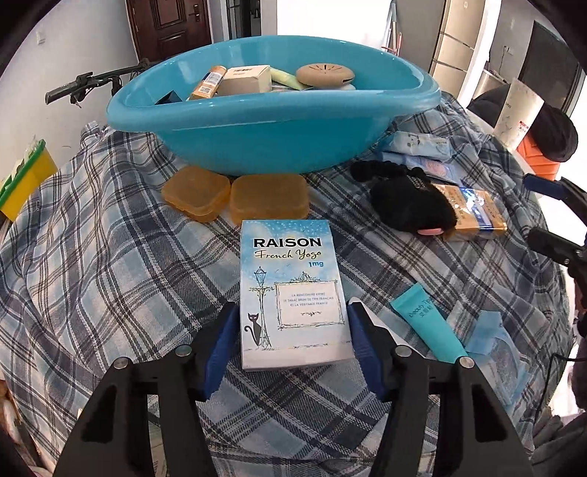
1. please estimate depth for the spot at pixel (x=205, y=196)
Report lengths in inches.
Approx. 6.6 inches.
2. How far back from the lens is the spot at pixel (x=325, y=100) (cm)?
Approx. 9.2 centimeters.
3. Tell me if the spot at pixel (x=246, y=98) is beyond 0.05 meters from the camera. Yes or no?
Yes.
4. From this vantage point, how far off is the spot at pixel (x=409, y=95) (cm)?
Approx. 10.6 centimeters.
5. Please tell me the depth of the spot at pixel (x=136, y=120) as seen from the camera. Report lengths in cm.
Approx. 9.5 centimeters.
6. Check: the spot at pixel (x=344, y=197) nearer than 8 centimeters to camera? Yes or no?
No.
